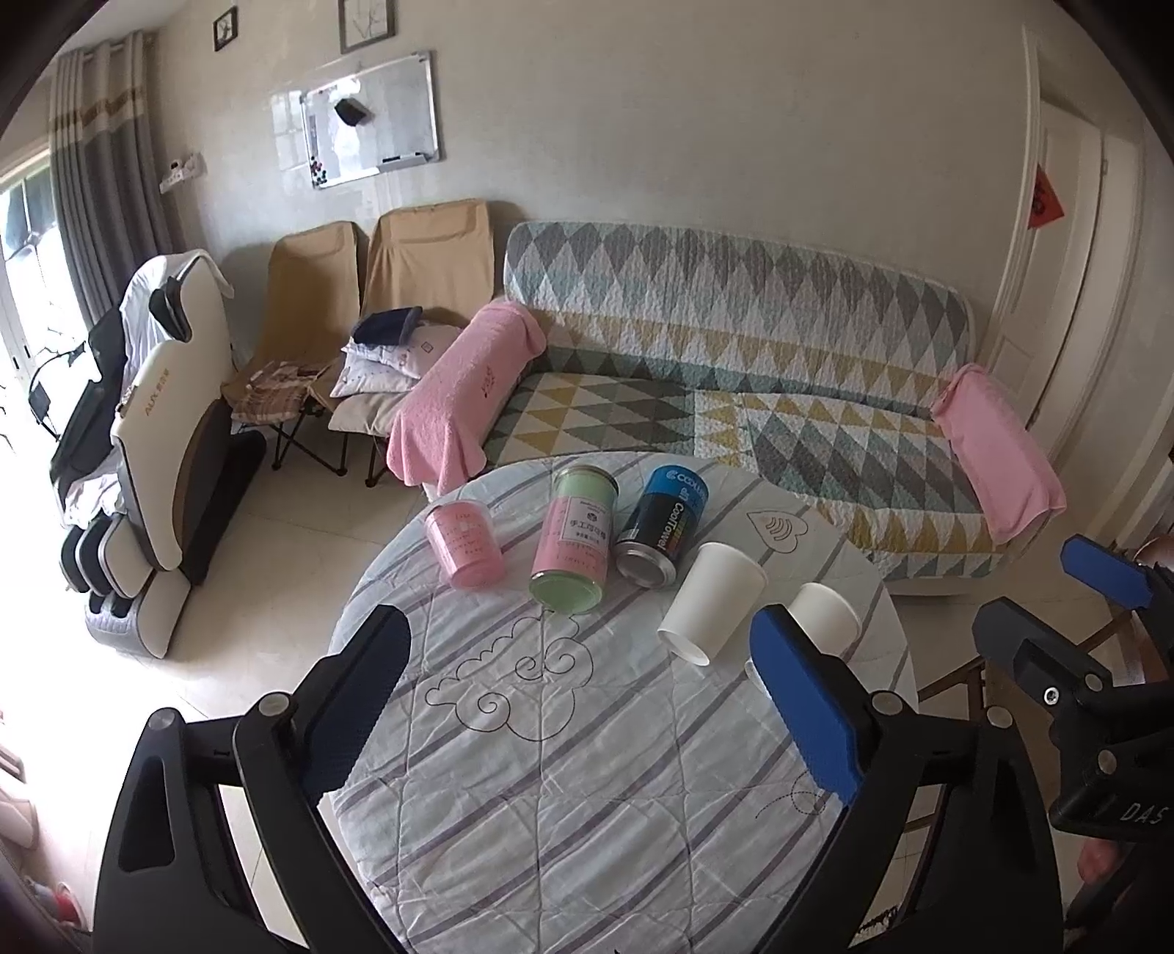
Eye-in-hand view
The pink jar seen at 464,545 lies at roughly 401 mm from the camera.
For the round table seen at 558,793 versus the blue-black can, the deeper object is the blue-black can.
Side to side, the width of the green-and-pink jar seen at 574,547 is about 65 mm.
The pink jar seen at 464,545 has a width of 59 mm.
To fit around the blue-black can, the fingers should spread 61 mm.
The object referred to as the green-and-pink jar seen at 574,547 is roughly 149 mm long.
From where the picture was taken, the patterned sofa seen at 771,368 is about 1270 mm away.
